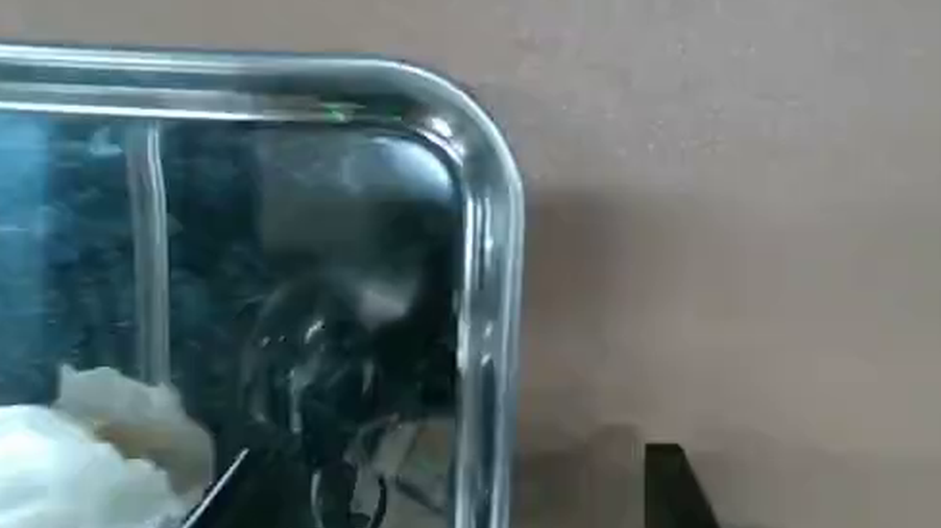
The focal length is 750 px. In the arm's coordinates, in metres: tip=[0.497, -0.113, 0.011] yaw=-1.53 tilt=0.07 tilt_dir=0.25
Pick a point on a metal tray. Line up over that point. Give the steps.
Metal tray: pixel (271, 235)
Going straight down, the gripper lands at: (470, 461)
Gap right in the picture ≈ -0.038 m
Gap up in the picture ≈ 0.049 m
Picture right, in the arm's axes = (cos(yaw), sin(yaw)) = (cos(-1.53), sin(-1.53)) = (0.041, -0.999)
Picture up, in the arm's axes = (-sin(yaw), cos(yaw)) = (0.999, 0.041)
Move = gap right × picture right + gap up × picture up = -0.038 × (0.041, -0.999) + 0.049 × (0.999, 0.041) = (0.047, 0.040) m
Target = tip + move = (0.497, -0.113) + (0.047, 0.040) = (0.544, -0.073) m
Distance to move = √(0.047² + 0.040²) = 0.062 m
Lined up before moving (within 0.02 m)? 0.062 ≥ 0.02, so no
